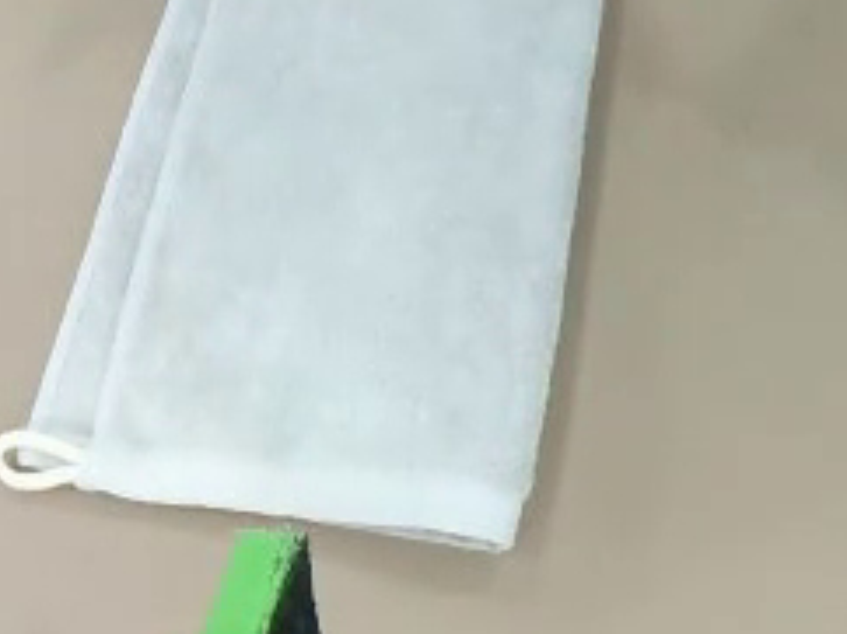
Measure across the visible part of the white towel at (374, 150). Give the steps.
Real span ≈ 18.5 cm
Edge pixels: (130, 118), (574, 177)
Span in the image = √((574 − 130)² + (177 − 118)²) = 448 px
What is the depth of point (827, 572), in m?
0.43
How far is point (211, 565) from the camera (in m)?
0.42
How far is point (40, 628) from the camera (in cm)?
40.8
